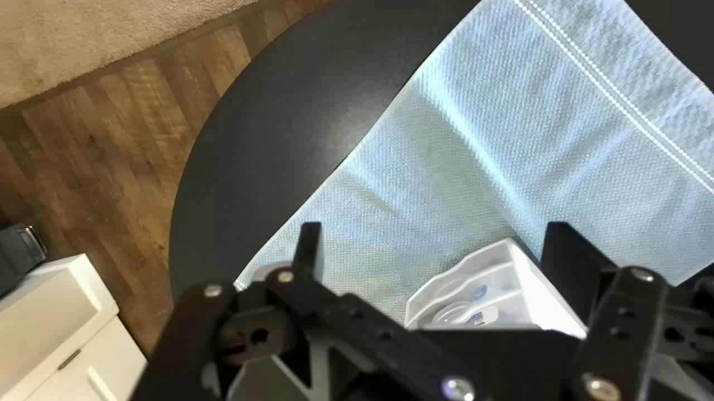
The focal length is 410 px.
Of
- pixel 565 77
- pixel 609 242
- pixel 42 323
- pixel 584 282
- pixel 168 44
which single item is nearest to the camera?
pixel 584 282

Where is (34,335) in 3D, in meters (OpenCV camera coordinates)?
(-1.147, 0.473, 1.445)

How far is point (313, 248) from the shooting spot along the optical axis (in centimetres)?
13.3

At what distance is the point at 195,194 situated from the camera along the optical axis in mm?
569

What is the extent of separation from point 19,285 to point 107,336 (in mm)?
367

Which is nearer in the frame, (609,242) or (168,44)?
(609,242)

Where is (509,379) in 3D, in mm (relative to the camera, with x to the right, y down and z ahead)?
(30, 36, 81)

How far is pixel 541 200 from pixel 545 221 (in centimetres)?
2.7

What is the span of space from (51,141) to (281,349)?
5.761 ft

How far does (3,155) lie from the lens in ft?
5.015

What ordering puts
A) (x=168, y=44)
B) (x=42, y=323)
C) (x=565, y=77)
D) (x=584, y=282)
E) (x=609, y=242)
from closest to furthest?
1. (x=584, y=282)
2. (x=565, y=77)
3. (x=609, y=242)
4. (x=168, y=44)
5. (x=42, y=323)

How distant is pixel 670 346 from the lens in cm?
11.6

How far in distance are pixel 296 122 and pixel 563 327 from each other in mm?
366

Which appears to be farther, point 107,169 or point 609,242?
point 107,169

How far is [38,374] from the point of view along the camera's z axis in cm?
141.3

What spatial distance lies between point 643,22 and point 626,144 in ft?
0.397

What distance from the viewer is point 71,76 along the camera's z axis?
1.350 metres

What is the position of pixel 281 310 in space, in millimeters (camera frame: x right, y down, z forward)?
(-21, 29, 109)

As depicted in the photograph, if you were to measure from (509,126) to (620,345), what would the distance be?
40.6 centimetres

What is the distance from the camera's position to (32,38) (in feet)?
4.272

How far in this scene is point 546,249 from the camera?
16.1 centimetres

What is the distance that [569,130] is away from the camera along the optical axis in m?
0.445

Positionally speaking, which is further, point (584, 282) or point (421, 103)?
point (421, 103)
